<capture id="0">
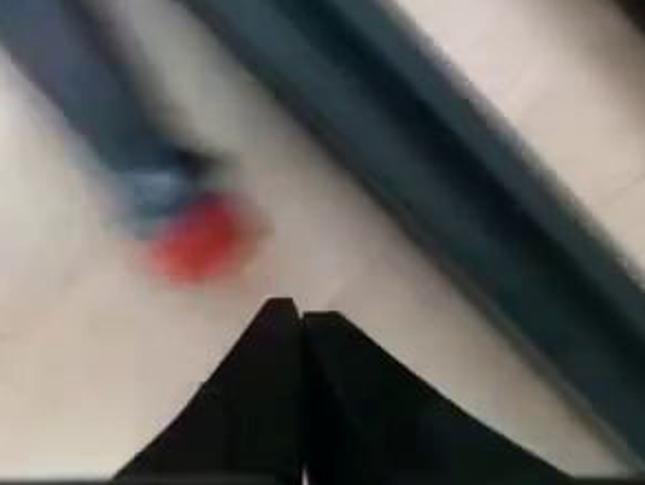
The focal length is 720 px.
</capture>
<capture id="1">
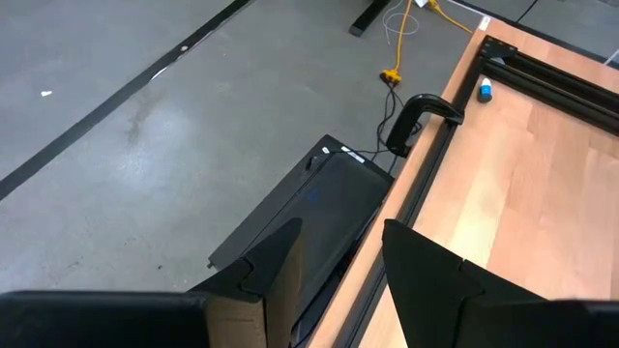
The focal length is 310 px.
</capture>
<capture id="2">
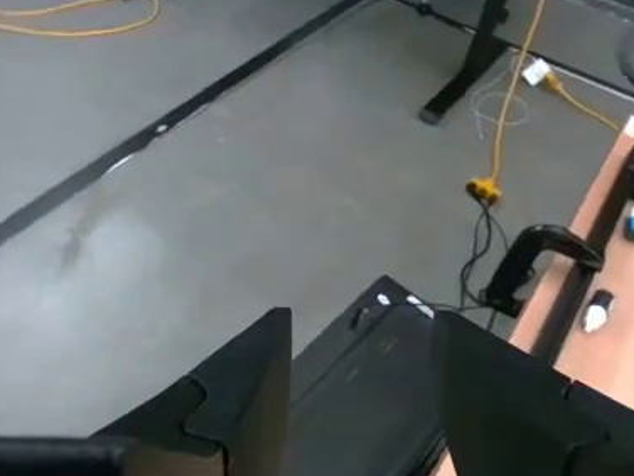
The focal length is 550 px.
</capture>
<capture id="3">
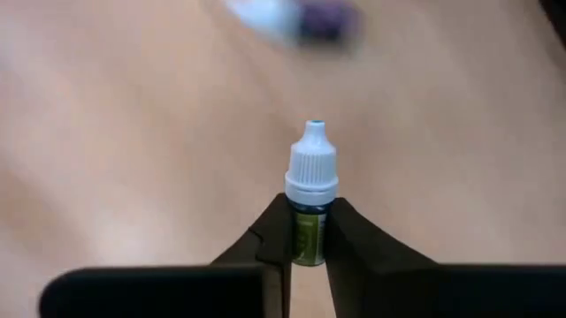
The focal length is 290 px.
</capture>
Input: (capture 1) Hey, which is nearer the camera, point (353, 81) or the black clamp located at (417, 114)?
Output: The black clamp located at (417, 114)
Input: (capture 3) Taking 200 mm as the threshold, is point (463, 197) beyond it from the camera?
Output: No
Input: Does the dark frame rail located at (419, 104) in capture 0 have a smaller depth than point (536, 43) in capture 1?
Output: Yes
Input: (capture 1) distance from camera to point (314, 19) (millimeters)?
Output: 1907 mm
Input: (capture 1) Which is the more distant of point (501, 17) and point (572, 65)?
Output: Point (501, 17)
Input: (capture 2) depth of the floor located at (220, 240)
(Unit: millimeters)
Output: 1612 mm
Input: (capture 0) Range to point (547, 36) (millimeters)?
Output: 127 mm
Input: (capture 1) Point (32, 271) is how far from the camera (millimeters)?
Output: 1077 mm
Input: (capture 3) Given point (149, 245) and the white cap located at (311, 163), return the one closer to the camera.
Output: The white cap located at (311, 163)
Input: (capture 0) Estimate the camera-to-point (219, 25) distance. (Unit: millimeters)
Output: 106 mm
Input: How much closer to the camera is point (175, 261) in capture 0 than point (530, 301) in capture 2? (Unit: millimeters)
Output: 405 mm
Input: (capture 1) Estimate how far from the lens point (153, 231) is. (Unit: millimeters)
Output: 1189 mm
